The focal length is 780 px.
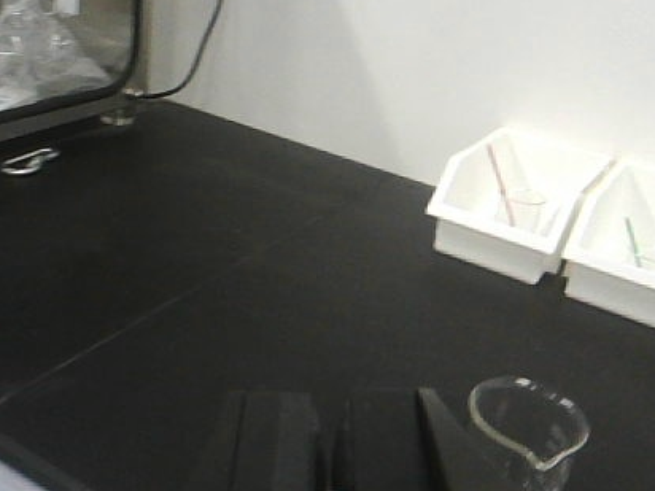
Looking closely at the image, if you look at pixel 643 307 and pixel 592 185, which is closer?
pixel 643 307

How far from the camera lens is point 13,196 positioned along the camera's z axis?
927 millimetres

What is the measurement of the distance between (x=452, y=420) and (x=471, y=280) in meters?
0.77

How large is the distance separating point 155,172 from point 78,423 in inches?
20.08

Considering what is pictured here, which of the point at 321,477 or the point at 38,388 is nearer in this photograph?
the point at 321,477

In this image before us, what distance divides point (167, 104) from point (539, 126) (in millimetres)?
620

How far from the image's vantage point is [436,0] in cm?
109.4

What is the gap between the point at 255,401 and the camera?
0.370 ft

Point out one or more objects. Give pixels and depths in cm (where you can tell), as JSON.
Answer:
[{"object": "bench", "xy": [220, 267], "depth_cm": 83.0}, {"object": "beaker", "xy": [531, 433]}]

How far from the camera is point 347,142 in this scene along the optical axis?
4.089 ft

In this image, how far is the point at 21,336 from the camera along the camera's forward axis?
683mm

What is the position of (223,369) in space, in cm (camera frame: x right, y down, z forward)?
(-8.9, 10.7, 67.6)

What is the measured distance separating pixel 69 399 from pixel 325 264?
1.081ft

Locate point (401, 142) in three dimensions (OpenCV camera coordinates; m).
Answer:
(0.114, -0.158, 1.195)

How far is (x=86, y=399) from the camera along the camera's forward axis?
619 mm

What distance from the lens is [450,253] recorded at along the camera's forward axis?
92.2 cm

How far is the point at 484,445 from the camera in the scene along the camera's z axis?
0.48 m

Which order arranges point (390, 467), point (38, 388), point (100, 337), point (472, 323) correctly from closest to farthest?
point (390, 467), point (38, 388), point (100, 337), point (472, 323)
